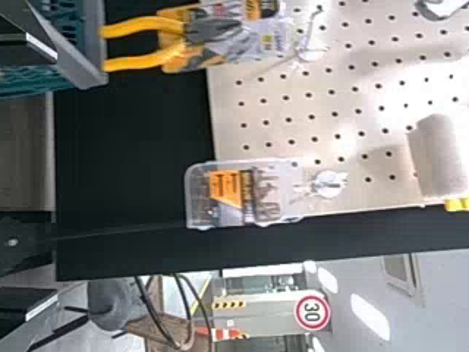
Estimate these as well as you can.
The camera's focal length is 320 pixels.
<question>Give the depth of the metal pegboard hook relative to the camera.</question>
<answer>About 16.3 inches from the camera.</answer>
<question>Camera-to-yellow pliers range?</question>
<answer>13.1 inches or so.</answer>
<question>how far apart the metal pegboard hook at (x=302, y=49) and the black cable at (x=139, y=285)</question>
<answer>approx 39.3 inches</answer>
